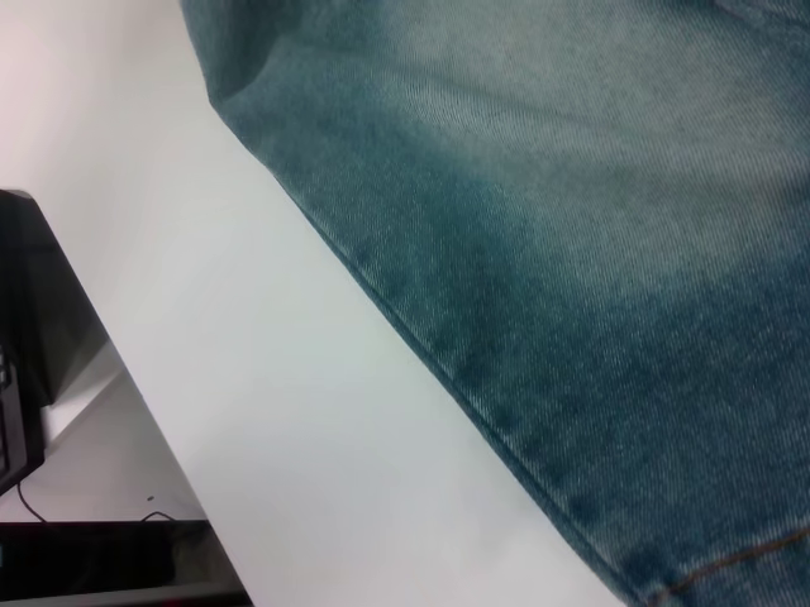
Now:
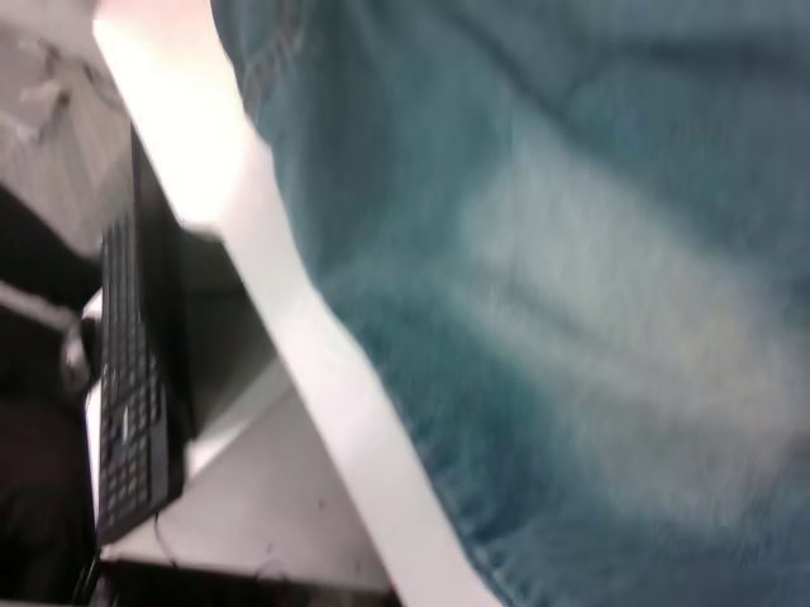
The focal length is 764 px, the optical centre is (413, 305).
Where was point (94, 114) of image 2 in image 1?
out of view
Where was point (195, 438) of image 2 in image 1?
[52, 402]
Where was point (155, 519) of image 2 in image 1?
[17, 487]
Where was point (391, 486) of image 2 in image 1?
[238, 492]
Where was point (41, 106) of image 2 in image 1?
out of view
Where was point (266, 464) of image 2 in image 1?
[135, 421]
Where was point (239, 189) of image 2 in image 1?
[51, 141]
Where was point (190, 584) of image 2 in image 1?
[68, 544]
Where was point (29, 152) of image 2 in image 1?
out of view
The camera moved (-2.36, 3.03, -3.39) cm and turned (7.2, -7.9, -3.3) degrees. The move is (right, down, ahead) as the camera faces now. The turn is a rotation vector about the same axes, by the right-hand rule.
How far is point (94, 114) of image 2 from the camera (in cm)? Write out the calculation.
Match in image 1: out of view, so can't triangulate
Depth ≈ 255.0 cm
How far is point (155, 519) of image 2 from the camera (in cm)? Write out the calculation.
Match in image 1: (17, 487)
Lens distortion: small
Without the rotation = (17, 487) rotated by (-7.2, 7.9, 3.3) degrees = (119, 558)
Parallax in y = 558 - 519 = 39 px
Pixels from centre = 558 - 305 = 253 px
Depth = (focal length × move down - pixels from centre × move ahead) / parallax = (764 × 3.03 - 253 × (-3.39)) / 39 = (2314.92 - (-857.67)) / 39 = 3172.59 / 39 = 81.3 cm
